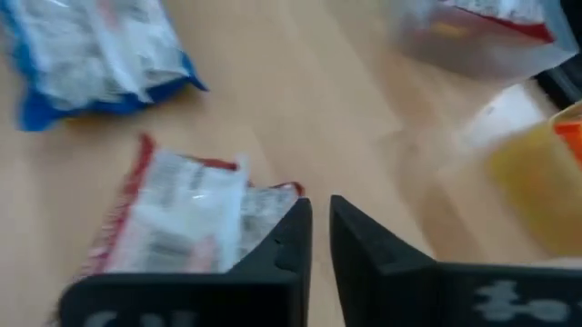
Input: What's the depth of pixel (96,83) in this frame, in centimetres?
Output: about 18.0 centimetres
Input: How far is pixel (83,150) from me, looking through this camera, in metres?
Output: about 0.186 metres
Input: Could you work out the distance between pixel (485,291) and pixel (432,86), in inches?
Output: about 12.6 inches
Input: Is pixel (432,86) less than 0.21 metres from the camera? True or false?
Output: false
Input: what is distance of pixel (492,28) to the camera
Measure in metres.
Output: about 0.283 metres
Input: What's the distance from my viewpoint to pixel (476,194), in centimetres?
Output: about 27.5 centimetres
